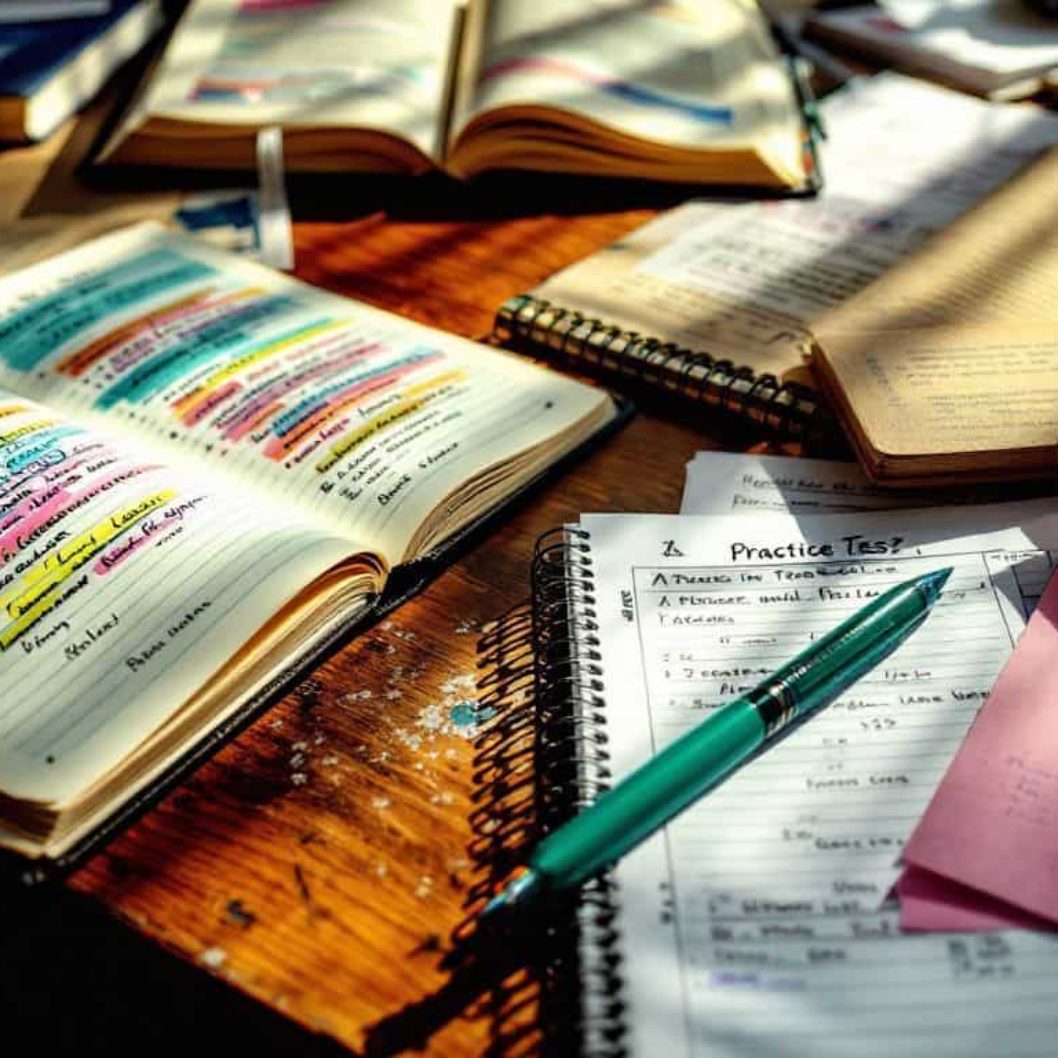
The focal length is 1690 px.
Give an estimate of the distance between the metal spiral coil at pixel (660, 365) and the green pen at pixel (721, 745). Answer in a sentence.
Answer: Taking depth into account, the metal spiral coil at pixel (660, 365) and the green pen at pixel (721, 745) are 17.7 centimeters apart.
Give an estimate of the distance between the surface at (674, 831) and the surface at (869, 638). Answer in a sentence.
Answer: Taking depth into account, the surface at (674, 831) and the surface at (869, 638) are 7.6 centimeters apart.
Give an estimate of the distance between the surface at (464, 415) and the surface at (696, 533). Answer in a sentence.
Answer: Taking depth into account, the surface at (464, 415) and the surface at (696, 533) are 8.3 centimeters apart.
